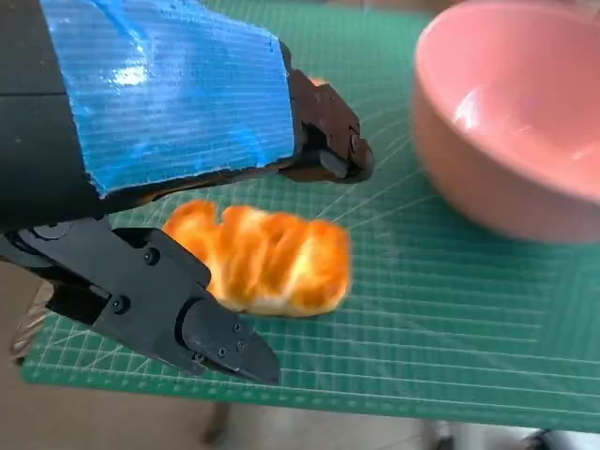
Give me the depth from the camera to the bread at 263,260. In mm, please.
202 mm.
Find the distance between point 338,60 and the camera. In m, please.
About 0.369 m.
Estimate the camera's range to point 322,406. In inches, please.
7.8 in from the camera.
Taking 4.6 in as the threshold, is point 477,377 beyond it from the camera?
yes
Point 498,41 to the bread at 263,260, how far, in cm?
That's roughly 25.3 cm.
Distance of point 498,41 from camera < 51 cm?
yes
